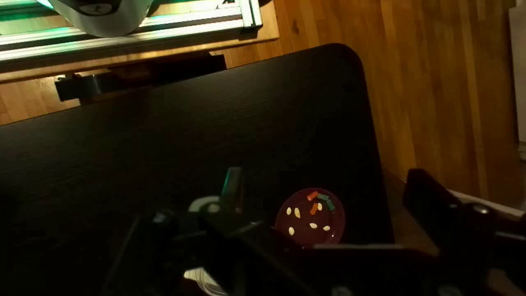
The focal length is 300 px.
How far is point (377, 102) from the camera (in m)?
1.673
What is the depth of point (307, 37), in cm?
148.9
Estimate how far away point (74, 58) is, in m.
0.556
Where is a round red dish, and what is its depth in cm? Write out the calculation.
Pixel: (301, 222)
Edge pixels: (275, 221), (345, 213)
Apparent size = sqrt((345 - 275)**2 + (221 - 213)**2) = 70 px
Actual size ~ 18.4 cm
Depth = focal length * actual size / apparent size = 300 * 18.4 / 70 = 78.9 cm
